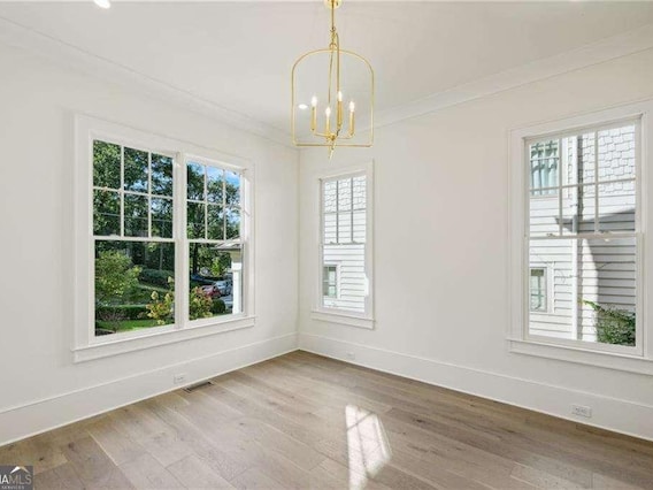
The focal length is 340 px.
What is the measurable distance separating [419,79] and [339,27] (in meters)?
1.10

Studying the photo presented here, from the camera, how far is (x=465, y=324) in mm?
3505

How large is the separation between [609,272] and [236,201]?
3.89m

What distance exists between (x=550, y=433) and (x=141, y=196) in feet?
13.6

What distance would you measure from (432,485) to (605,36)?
3.49m

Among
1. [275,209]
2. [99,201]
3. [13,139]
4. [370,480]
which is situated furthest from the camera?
[275,209]

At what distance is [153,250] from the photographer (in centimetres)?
352

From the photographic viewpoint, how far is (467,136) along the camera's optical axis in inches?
139

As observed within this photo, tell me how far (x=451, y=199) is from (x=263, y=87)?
225cm

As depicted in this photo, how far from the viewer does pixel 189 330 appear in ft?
12.2

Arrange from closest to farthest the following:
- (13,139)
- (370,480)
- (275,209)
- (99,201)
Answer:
(370,480), (13,139), (99,201), (275,209)

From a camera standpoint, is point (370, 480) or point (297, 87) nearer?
point (370, 480)

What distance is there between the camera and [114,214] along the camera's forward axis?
322 centimetres

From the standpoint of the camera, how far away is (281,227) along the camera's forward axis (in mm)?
4830

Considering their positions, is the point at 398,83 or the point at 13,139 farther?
the point at 398,83

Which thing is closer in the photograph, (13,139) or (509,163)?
(13,139)

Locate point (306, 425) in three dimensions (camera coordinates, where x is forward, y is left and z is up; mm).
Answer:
(2850, 168, -1493)

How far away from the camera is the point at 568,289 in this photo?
121 inches

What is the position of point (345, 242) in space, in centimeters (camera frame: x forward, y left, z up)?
(461, -25, 4)

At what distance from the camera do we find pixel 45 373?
9.00ft

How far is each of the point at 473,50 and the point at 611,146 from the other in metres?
1.41

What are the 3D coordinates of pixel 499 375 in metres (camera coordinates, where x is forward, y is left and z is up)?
(3.28, -1.65, -1.25)

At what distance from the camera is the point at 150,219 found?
347 centimetres
